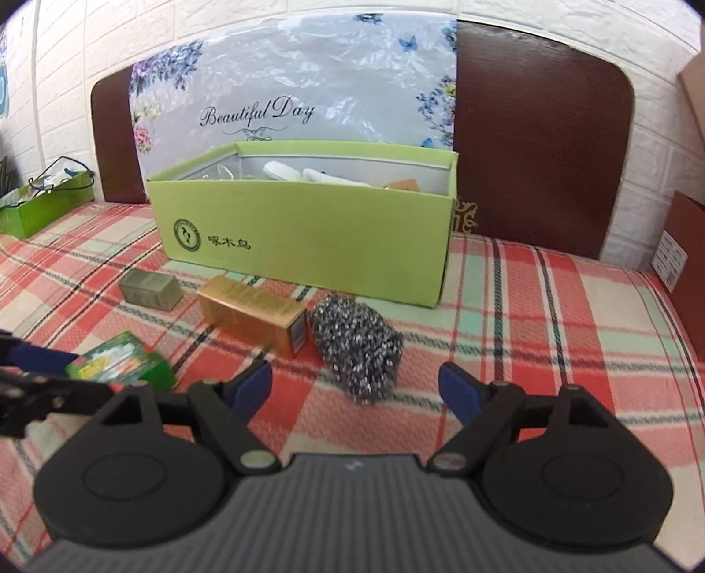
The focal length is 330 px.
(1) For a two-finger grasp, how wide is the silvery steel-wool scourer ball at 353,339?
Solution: About 1.6 inches
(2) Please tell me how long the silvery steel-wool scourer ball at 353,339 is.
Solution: About 2.7 inches
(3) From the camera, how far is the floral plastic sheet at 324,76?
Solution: About 12.2 inches
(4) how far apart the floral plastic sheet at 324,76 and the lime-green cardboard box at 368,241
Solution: About 8.8 inches
